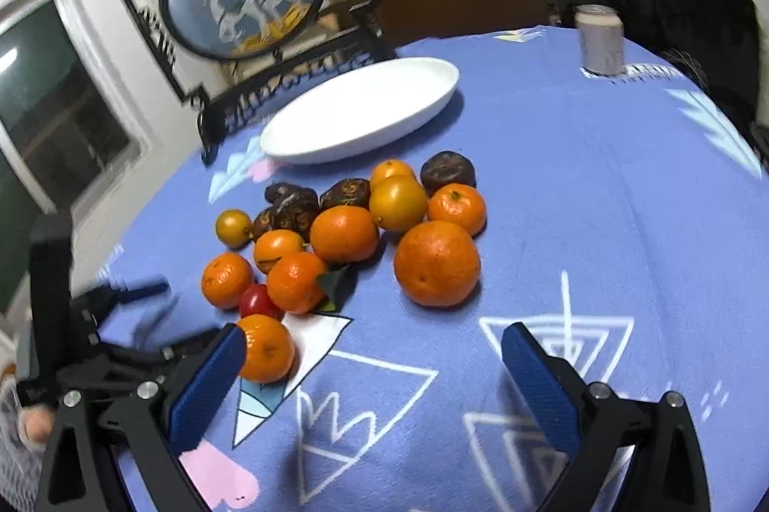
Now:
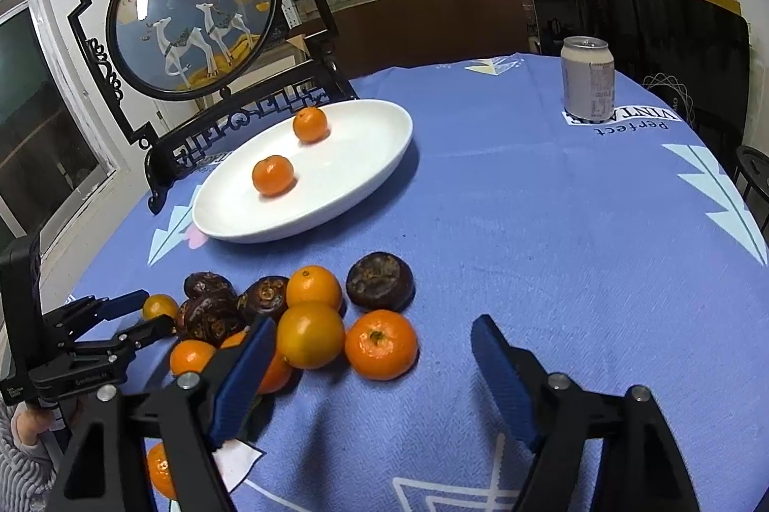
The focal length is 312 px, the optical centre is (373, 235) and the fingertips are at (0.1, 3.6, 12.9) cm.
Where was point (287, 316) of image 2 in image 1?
[378, 189]
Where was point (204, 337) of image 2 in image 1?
[290, 227]
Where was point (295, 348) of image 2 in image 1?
[389, 206]
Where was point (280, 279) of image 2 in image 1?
[358, 179]
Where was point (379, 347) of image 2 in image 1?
[459, 203]
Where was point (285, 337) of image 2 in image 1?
[379, 199]
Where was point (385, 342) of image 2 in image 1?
[463, 200]
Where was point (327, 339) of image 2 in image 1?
[416, 199]
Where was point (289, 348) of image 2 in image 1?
[384, 207]
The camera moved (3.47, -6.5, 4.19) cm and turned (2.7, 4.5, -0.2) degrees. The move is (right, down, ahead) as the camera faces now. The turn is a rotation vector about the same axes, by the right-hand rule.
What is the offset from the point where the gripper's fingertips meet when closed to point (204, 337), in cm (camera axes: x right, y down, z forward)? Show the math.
Match in image 1: (290, 227)
Lens distortion: too large to triangulate
Depth ≈ 18.4 cm
Right of the camera ≈ -11.6 cm
Down from the camera ≈ 7.1 cm
From the fingertips = (right, down, depth) - fingertips = (-11.6, 7.1, 18.4) - (0.1, 3.6, 12.9) = (-11.7, 3.5, 5.5) cm
Between the fingers? no
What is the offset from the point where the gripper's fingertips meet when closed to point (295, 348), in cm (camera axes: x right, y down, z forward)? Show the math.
Match in image 1: (389, 206)
Lens distortion: small
Corrected for the turn = (389, 206) rotated by (-2.7, -4.5, 0.2) degrees = (365, 221)
Disparity in y = 221 - 348 = -127 px
Pixels from centre = 221 - 235 = -14 px
Depth = (focal length · move down - pixels from centre · move ahead) / disparity = (312 · (-6.5) - (-14) · 4.19) / (-127) = (-2028 - (-58.66)) / (-127) = -1969.34 / (-127) = 15.5 cm
Right of the camera ≈ -4.2 cm
Down from the camera ≈ 6.1 cm
From the fingertips = (right, down, depth) - fingertips = (-4.2, 6.1, 15.5) - (0.1, 3.6, 12.9) = (-4.3, 2.5, 2.6) cm
Between the fingers? no
